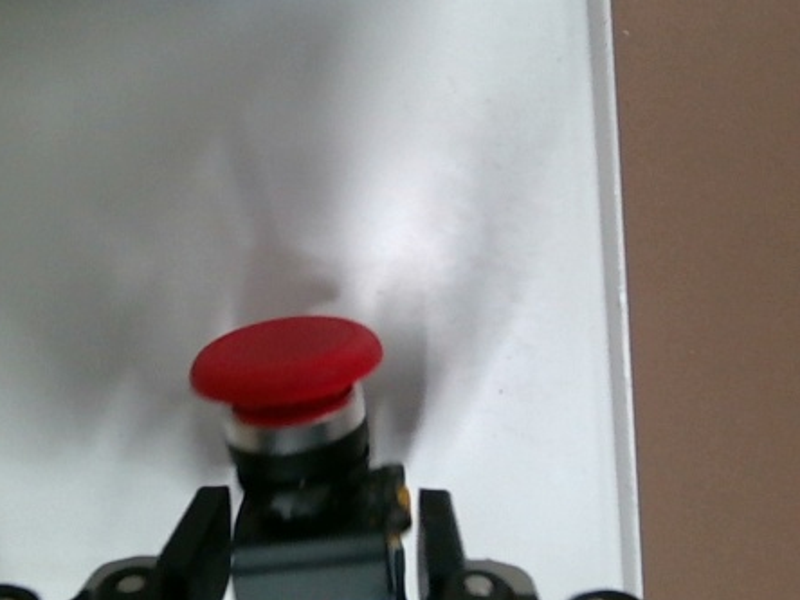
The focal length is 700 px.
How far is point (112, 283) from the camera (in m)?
0.17
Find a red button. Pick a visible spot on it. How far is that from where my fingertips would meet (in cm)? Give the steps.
Where the fingertips would meet: at (327, 530), depth ~ 16.4 cm
Red button: at (294, 359), depth ~ 14.5 cm
Ahead = object depth - fingertip depth = 14.5 - 16.4 = -1.9 cm
Right of the fingertips ~ -0.6 cm
Down from the fingertips ~ -4.3 cm
Straight-line distance = sqrt(ahead**2 + right**2 + down**2) = sqrt((-1.9)**2 + (-0.6)**2 + (-4.3)**2) = 4.7 cm
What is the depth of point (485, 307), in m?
0.18
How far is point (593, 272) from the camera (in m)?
0.18
